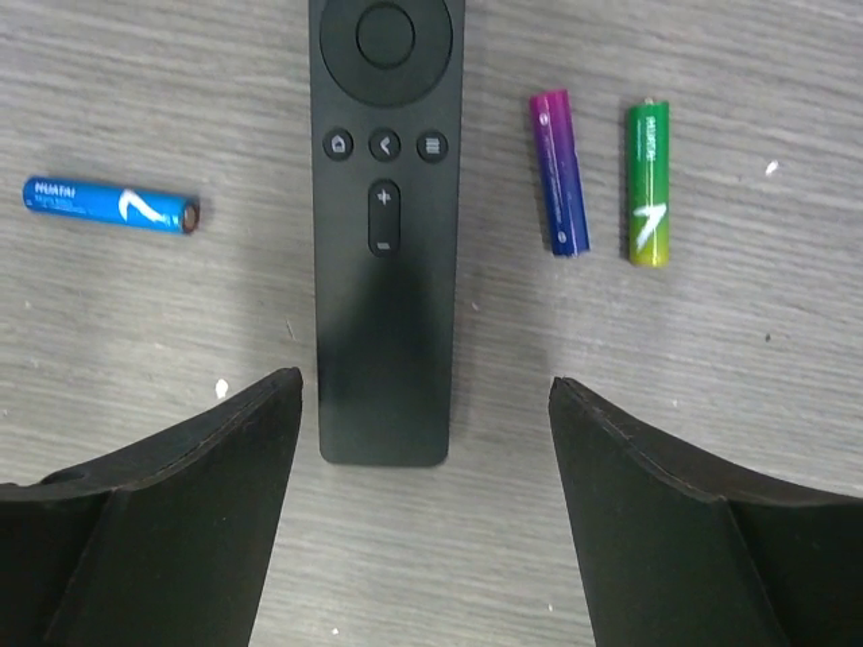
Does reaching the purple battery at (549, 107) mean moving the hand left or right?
I'm going with right.
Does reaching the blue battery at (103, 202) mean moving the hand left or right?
I'm going with left.
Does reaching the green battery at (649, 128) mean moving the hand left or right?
I'm going with right.
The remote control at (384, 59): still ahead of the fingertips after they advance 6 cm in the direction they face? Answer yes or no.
no
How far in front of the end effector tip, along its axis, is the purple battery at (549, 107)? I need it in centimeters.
Looks like 4.6 cm.
